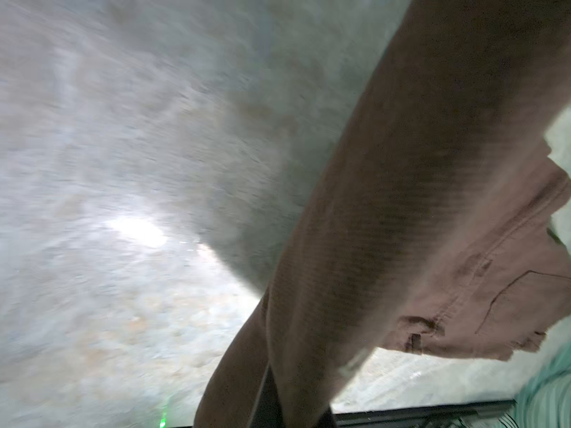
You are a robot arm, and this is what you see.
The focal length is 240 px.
[INFO] the spot at 72,335 z-depth: 7.2in
[INFO] the spot at 137,368 z-depth: 8.4in
[INFO] the spot at 175,34 z-depth: 5.2in
[INFO] the spot at 170,31 z-depth: 5.1in
[INFO] the spot at 47,379 z-depth: 7.5in
[INFO] the spot at 84,78 z-depth: 5.0in
[INFO] camera-to-spot at 453,398 distance: 19.5in
